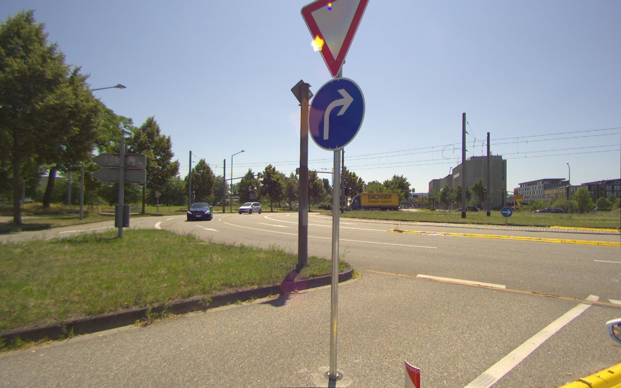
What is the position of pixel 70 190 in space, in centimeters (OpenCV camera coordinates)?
(-5445, -122, 7147)

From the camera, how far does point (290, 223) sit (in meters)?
19.3

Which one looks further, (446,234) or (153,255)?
(446,234)

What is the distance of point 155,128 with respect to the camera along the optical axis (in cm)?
3796

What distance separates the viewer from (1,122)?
17842mm

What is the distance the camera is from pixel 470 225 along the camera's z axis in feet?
57.1

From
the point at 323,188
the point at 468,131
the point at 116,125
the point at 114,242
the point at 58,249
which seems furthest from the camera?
the point at 323,188

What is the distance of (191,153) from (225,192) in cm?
989

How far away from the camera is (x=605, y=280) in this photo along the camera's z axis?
6105 mm

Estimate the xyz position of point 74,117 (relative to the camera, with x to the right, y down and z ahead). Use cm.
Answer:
(-1378, -438, 1845)

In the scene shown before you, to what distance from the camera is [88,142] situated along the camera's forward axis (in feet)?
72.9

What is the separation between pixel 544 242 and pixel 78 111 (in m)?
23.8

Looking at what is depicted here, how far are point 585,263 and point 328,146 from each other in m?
8.27

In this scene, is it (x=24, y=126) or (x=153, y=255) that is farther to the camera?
(x=24, y=126)

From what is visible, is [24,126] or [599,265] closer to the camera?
[599,265]

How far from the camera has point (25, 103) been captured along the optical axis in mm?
17324

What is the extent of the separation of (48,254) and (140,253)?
6.70ft

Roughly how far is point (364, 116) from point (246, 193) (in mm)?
68698

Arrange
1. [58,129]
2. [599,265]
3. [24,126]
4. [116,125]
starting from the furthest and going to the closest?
1. [116,125]
2. [58,129]
3. [24,126]
4. [599,265]

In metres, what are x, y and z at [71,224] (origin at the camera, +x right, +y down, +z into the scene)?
(-14.90, 1.70, 19.65)

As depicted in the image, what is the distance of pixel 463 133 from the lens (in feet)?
89.9

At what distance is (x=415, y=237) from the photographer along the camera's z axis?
12.4 m

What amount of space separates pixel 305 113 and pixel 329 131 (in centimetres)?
25
